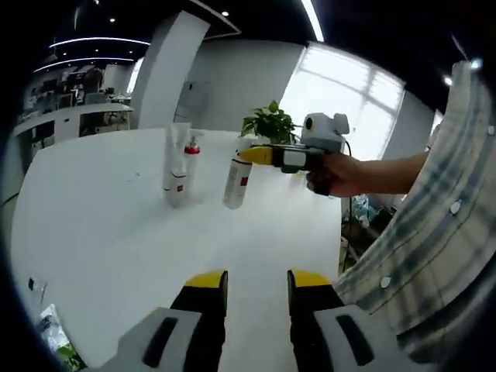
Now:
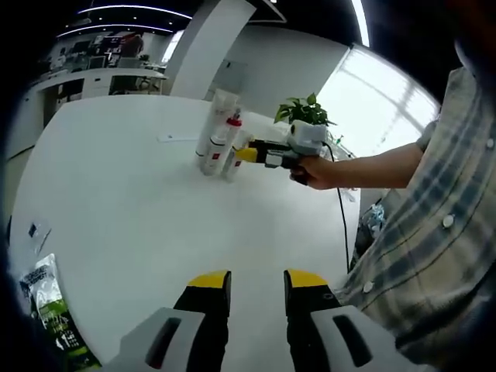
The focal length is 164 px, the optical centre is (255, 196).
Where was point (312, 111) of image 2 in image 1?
[275, 119]
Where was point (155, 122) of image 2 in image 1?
[123, 160]
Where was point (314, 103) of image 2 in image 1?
[276, 110]
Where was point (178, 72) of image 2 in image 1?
[142, 102]
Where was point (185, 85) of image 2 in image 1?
[152, 114]
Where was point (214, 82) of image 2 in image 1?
[179, 106]
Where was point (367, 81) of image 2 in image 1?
[328, 76]
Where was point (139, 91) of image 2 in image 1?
[109, 127]
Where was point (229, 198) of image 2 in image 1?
[201, 226]
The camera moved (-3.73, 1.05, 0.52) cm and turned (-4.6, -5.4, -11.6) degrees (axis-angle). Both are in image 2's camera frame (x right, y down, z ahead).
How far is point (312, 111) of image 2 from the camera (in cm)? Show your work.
Same point in image 1: (275, 119)
Lens distortion: too large to triangulate
Depth by eye ≈ 89.5 cm
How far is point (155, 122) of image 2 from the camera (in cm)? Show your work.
Same point in image 1: (123, 160)
Lens distortion: too large to triangulate
Depth by eye ≈ 44.4 cm
